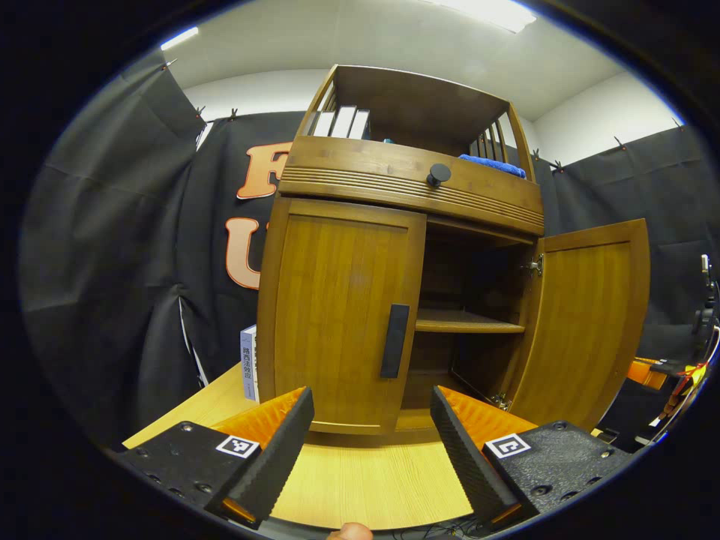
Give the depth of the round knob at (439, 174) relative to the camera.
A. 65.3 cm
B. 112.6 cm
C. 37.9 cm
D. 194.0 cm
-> C
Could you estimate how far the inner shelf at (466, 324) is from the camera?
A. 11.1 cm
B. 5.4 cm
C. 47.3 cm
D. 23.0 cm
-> C
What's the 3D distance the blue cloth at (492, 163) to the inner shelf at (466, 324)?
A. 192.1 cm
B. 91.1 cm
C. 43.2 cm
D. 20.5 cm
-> C
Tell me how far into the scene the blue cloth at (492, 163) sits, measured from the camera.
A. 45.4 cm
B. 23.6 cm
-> A
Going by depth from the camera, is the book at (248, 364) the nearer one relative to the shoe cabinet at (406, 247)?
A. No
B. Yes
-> A
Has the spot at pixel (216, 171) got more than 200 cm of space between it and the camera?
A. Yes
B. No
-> B
